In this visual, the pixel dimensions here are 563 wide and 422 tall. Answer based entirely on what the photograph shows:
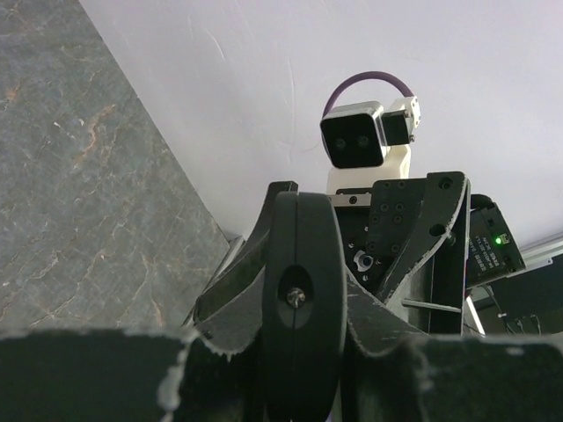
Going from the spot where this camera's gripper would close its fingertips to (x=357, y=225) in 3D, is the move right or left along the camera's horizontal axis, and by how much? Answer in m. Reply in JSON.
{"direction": "right", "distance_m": 0.043}

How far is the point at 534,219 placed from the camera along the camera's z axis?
75.8 cm

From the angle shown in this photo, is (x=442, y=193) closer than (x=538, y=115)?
Yes

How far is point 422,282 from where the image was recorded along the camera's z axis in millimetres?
192

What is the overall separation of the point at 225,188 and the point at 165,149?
0.499ft

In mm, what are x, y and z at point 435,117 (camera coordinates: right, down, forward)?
(301, -182, 714)

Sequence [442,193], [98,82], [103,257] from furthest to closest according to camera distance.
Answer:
[98,82], [103,257], [442,193]

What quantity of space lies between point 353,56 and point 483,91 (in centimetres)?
25.4

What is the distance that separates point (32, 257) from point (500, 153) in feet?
2.551

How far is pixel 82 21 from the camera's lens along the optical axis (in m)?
0.667

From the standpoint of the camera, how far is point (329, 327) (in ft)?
0.215

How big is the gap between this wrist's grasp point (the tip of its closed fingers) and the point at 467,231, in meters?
0.110

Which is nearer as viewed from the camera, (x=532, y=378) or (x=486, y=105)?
(x=532, y=378)

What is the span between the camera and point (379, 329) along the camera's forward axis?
76 millimetres

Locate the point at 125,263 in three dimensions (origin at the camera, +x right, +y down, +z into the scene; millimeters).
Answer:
(-209, 71, 527)

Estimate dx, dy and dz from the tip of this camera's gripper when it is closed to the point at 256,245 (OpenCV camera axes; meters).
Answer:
(-0.025, 0.002, 0.091)

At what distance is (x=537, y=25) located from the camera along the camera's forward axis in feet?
2.058

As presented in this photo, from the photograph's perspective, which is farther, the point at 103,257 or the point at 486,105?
the point at 486,105

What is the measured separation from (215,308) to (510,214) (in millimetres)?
765

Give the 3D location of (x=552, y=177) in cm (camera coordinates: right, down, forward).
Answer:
(54.8, -6.8, 71.9)

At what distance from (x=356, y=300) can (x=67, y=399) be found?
0.073 m

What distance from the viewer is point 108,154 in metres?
0.588

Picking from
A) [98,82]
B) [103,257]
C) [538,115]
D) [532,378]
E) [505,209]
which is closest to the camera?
[532,378]

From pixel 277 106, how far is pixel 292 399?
730 mm

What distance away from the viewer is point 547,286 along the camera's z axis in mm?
867

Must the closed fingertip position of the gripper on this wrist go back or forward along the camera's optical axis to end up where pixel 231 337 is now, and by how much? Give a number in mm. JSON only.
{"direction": "back", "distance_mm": 75}

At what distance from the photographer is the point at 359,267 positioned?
0.801 feet
